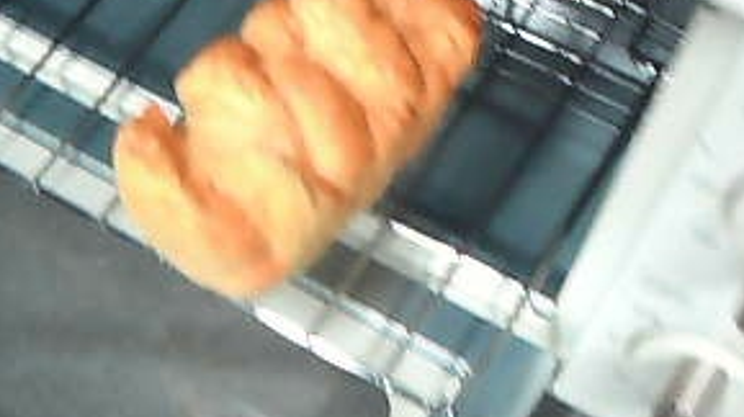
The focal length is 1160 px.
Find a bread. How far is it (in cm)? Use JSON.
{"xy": [330, 88], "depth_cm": 29.1}
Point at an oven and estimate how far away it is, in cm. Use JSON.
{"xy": [696, 214], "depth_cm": 24.9}
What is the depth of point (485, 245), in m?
0.395
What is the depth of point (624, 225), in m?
0.269
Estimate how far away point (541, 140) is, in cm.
41.1
